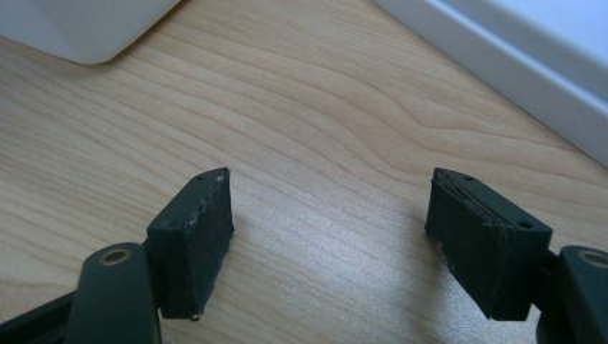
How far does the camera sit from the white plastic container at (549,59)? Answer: 11.7 centimeters
